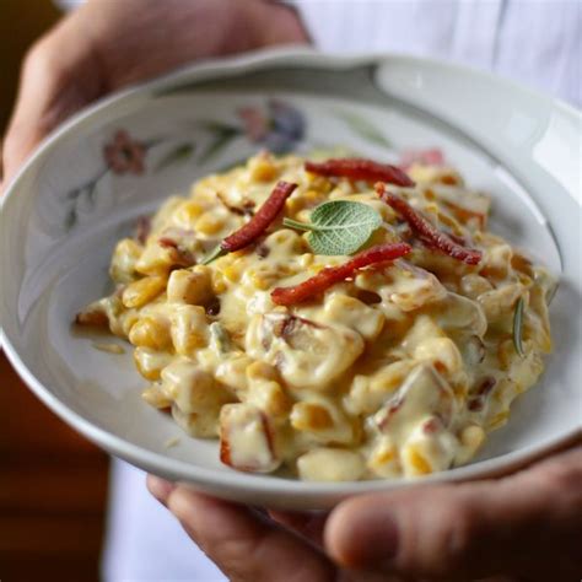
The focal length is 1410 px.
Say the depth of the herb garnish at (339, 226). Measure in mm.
Depth: 419 mm.
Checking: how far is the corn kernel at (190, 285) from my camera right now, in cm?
It's about 42.3 cm away.
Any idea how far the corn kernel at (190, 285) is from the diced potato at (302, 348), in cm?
I get 4.6 cm.
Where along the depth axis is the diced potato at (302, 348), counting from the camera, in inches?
Roughly 15.6 in.
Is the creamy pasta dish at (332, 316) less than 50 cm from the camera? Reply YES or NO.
YES
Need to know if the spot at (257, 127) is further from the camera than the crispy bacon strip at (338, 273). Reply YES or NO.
YES
